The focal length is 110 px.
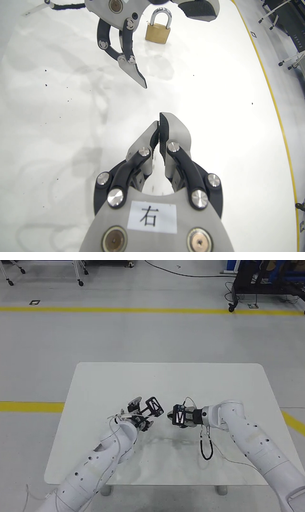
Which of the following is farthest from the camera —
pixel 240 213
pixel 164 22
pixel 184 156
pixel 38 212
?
pixel 164 22

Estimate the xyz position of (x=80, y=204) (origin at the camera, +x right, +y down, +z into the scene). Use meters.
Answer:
(-0.099, 0.115, 0.143)

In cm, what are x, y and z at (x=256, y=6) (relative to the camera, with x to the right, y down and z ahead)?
(234.2, -256.6, 224.8)

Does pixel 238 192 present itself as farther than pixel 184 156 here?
Yes

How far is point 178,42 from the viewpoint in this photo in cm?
25.5

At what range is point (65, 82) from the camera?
179 millimetres

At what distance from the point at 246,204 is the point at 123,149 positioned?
25.0 cm

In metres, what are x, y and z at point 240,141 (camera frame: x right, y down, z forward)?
(0.180, 0.046, 0.227)

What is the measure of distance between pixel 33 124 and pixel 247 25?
2.98 meters

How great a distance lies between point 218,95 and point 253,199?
0.22 m

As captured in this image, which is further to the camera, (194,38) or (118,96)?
(194,38)

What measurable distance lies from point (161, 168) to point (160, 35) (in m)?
0.25

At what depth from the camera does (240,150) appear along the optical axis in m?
0.22

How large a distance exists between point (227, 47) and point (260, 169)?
305 millimetres

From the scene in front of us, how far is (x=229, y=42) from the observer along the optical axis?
300mm

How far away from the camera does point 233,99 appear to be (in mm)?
251

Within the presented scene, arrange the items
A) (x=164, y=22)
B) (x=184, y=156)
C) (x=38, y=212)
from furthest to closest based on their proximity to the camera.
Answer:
(x=164, y=22), (x=38, y=212), (x=184, y=156)

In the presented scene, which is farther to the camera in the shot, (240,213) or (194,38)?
(194,38)

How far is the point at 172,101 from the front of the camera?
0.21 metres

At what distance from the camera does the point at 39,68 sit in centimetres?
17.5

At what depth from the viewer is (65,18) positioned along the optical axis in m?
0.21

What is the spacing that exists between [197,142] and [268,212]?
0.710 feet

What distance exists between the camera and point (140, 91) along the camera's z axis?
0.20 m
